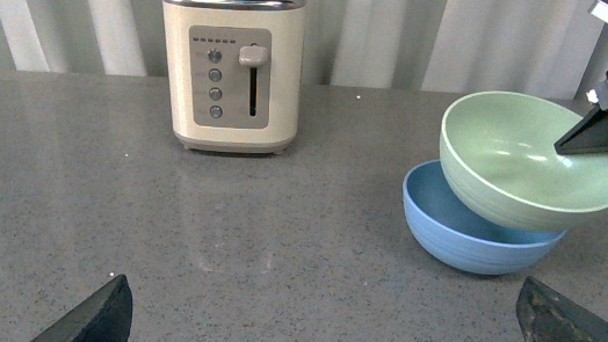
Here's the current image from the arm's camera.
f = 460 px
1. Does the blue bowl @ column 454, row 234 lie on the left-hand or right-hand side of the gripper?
right
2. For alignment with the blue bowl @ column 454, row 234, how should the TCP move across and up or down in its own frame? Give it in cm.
right: 12.5 cm, down: 13.0 cm
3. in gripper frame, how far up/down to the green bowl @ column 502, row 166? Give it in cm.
down: 12.1 cm
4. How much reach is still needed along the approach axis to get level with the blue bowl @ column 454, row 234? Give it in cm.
roughly 21.0 cm
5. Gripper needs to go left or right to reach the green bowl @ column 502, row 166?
right
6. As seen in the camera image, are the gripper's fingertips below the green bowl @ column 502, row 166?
yes
